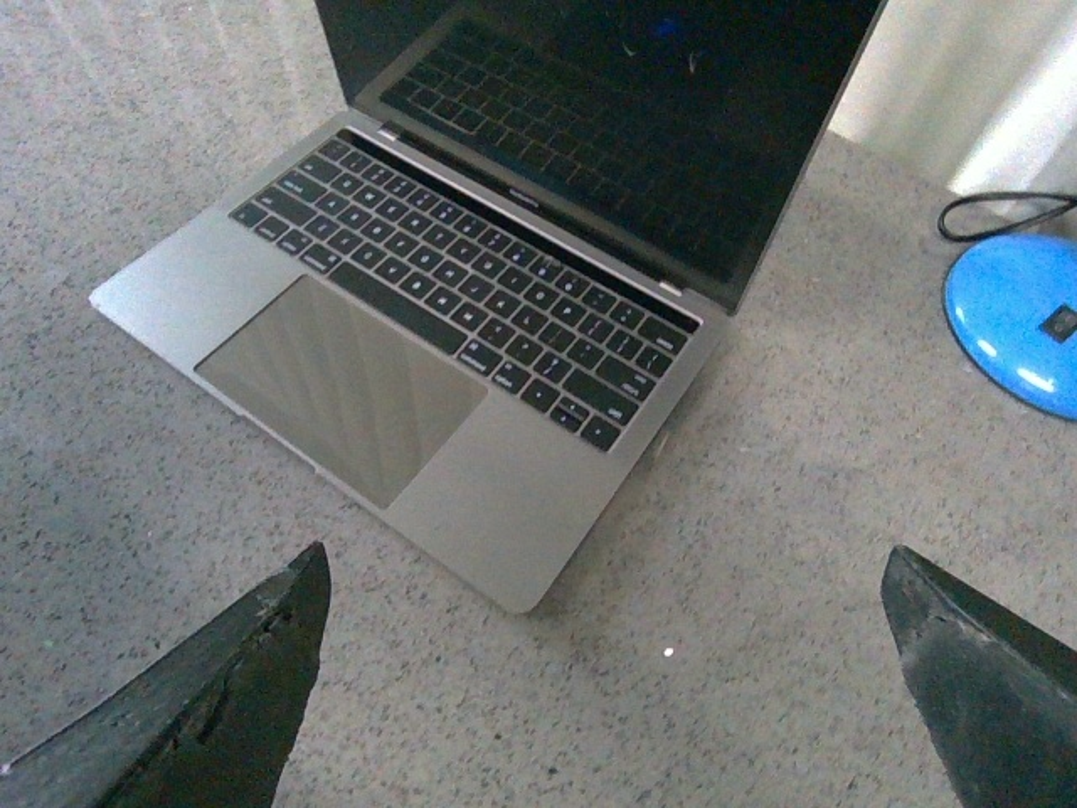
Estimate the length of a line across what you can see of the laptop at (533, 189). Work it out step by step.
Physical span ≈ 30.1 cm
Edges: (328, 40), (720, 325)
Apparent span = √((720 − 328)² + (325 − 40)²) = 485 px
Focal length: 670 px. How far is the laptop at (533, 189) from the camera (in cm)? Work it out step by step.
Distance from the camera = focal length × physical span ÷ apparent span = 670 × 30.1 ÷ 485 = 41.6 cm
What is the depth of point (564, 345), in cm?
37.1
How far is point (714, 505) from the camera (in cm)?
34.0
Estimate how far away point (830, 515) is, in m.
0.34
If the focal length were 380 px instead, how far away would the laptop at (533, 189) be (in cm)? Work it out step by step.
Distance from the camera = focal length × physical span ÷ apparent span = 380 × 30.1 ÷ 485 = 23.6 cm
